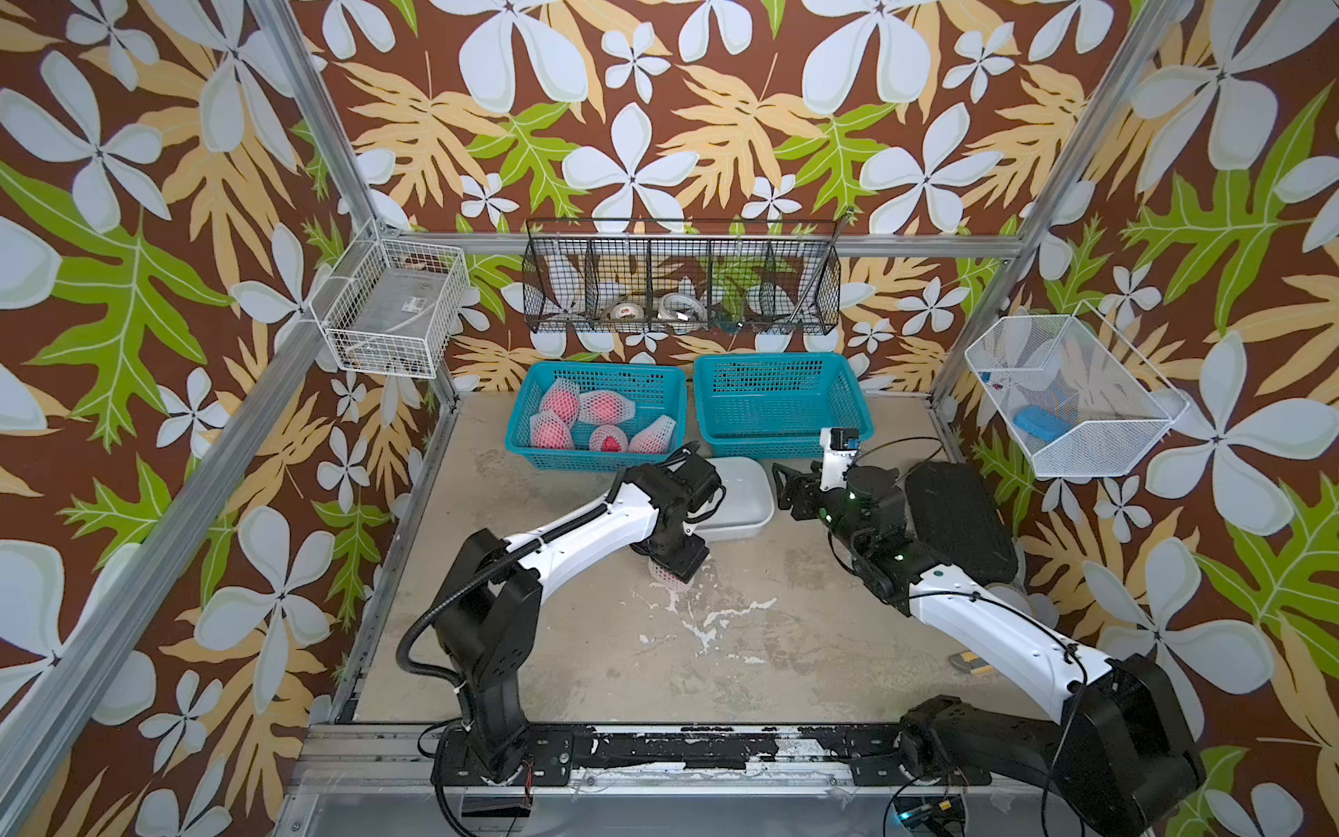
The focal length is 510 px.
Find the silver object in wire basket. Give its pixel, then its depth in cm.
(681, 305), 100.8 cm
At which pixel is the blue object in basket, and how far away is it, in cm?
(1040, 422), 80.4 cm
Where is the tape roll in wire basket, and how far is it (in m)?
(623, 310), 0.980 m
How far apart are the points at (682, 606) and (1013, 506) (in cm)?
67.9
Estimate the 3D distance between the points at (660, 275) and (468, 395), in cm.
58.6
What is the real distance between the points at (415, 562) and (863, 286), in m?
1.032
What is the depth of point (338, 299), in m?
0.796
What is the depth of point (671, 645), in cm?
86.5
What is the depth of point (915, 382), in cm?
125.1
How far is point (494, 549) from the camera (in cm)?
48.5
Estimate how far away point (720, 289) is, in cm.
100.9
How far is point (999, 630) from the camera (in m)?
0.500
